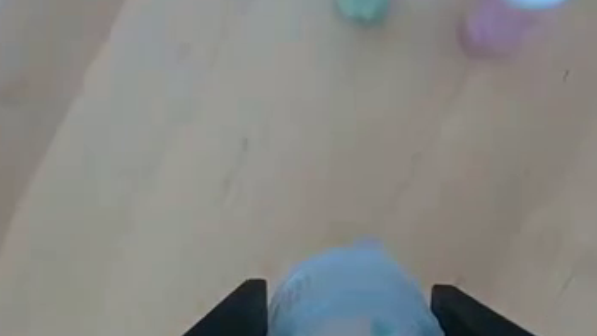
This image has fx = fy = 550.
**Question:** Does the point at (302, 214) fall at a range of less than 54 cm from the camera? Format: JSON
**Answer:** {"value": true}

